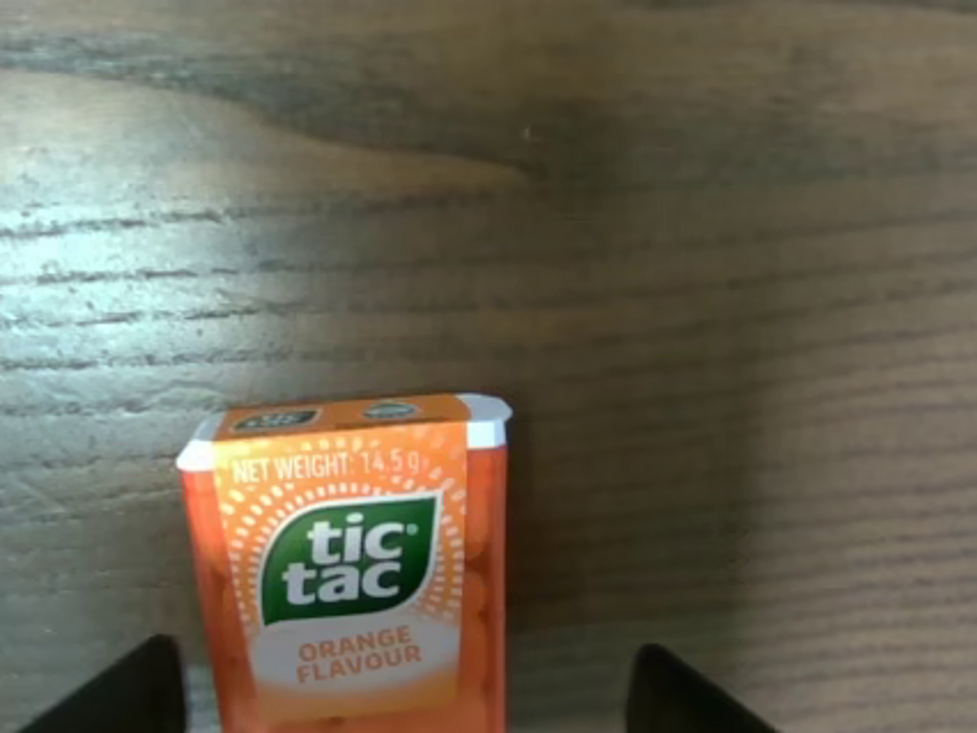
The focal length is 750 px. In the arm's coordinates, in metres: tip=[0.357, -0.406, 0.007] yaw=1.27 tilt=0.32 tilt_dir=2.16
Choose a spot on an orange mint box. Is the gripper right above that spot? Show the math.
Orange mint box: pixel (343, 492)
Going straight down, the gripper lands at: (392, 691)
Error right in the picture ~ -0.006 m
Error up in the picture ~ 0.030 m
Picture right, in the arm's axes = (cos(yaw), sin(yaw)) = (cos(1.27), sin(1.27)) = (0.296, 0.955)
Picture up, in the arm's axes = (-sin(yaw), cos(yaw)) = (-0.955, 0.296)
Move = error right * picture right + error up * picture up = -0.006 * (0.296, 0.955) + 0.030 * (-0.955, 0.296) = (-0.030, 0.003) m
New position = tip + move = (0.357, -0.406) + (-0.030, 0.003) = (0.327, -0.403) m
Distance to move = sqrt((-0.030)**2 + 0.003**2) = 0.030 m
Lined up (within 0.02 m)? 0.030 >= 0.02, so no
